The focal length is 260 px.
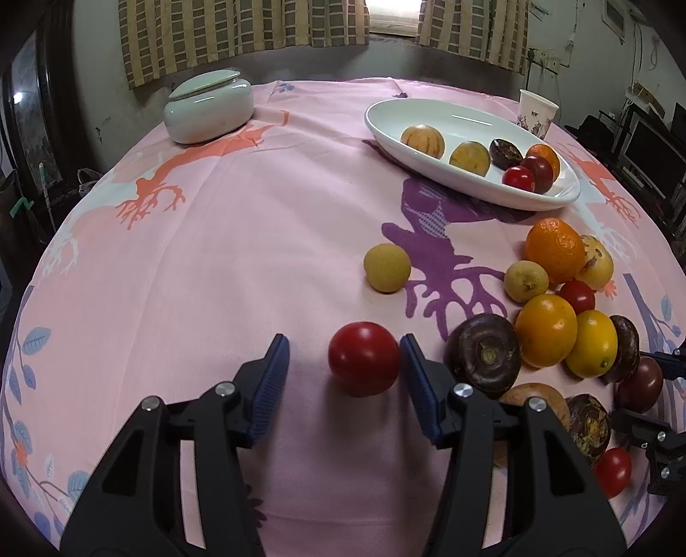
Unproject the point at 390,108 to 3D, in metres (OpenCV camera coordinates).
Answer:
(0.060, -0.206, 0.283)

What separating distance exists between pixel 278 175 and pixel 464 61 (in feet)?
3.42

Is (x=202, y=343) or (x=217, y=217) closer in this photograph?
(x=202, y=343)

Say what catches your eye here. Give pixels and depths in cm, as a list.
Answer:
- pale lidded jar (207, 106): 25.5 cm
- paper cup (535, 111): 26.9 cm
- red tomato (364, 357): 9.8 cm
- lone yellow-green fruit (386, 268): 13.6 cm

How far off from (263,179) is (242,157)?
0.06 metres

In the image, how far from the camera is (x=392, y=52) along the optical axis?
2.328ft

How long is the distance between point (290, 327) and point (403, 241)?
0.09 m

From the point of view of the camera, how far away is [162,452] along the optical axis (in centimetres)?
4.9

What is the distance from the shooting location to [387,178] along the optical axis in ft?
0.70

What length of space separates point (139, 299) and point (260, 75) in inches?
38.52

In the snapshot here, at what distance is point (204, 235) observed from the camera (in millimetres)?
171

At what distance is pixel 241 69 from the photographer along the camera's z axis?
708 millimetres

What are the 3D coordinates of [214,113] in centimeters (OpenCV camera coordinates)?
(-16.5, -20.3, 26.6)

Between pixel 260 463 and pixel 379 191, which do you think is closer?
pixel 260 463

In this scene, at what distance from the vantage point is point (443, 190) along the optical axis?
20.0cm

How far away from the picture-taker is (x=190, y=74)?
67.1 centimetres

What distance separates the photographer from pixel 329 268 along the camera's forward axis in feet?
0.51

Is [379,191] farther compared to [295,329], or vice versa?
[379,191]
